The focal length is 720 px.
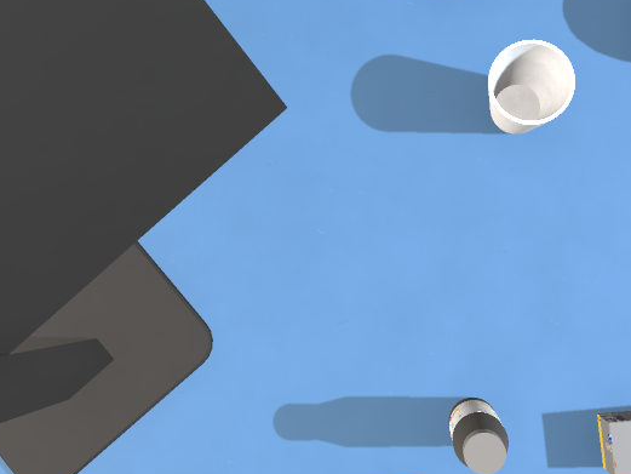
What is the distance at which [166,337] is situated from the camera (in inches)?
25.58

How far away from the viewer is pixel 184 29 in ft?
1.06

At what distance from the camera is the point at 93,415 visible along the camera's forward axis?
2.149ft

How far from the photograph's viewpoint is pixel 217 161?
19.63 inches

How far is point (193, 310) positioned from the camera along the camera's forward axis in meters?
0.65

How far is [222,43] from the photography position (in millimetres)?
359

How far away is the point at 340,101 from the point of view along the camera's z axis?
0.65 m

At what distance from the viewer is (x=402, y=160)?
2.094 ft

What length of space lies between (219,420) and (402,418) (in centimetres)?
16.4

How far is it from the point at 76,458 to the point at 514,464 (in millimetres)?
387

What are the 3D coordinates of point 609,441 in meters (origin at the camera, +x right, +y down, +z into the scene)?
(0.239, 0.167, 0.565)

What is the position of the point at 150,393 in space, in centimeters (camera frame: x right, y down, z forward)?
(-14.6, 13.9, 64.9)

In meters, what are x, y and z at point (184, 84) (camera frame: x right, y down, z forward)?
(-0.065, -0.077, 0.368)

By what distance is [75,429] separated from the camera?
2.155 ft
